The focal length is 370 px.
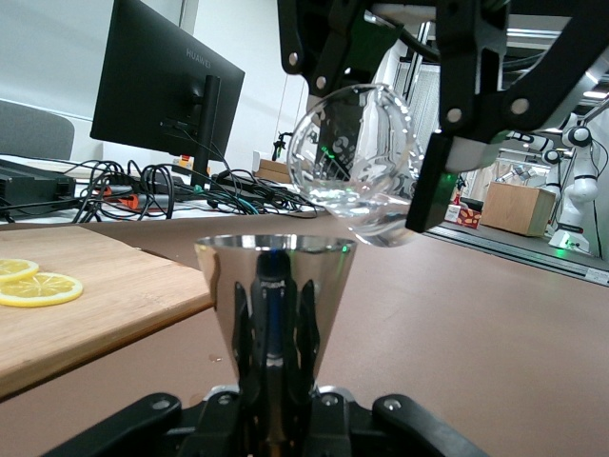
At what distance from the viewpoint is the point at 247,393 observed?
9.9cm

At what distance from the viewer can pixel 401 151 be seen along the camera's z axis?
0.192 metres

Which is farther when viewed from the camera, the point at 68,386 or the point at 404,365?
the point at 404,365

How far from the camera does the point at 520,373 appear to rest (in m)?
0.370

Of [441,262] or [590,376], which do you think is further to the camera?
[441,262]

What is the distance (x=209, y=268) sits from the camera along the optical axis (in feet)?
0.304

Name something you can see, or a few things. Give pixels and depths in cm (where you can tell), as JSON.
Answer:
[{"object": "beaker", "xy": [357, 162]}, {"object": "shiny steel cone-shaped cup", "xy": [277, 276], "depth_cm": 8.6}]

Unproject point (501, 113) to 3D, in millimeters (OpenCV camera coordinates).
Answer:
(79, -49, 150)

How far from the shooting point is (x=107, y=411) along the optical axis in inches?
8.02

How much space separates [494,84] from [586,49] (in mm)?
41

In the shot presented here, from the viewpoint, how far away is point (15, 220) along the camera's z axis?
488mm

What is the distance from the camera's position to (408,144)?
0.191 meters

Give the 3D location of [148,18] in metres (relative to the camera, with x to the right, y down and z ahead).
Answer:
(-0.370, -0.498, 0.848)

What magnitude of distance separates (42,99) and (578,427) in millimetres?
2751

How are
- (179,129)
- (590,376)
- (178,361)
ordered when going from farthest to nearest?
(179,129) > (590,376) > (178,361)

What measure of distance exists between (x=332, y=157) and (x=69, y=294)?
229 mm

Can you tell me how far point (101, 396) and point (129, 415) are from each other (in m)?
0.134

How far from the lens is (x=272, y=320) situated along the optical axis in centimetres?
8.8
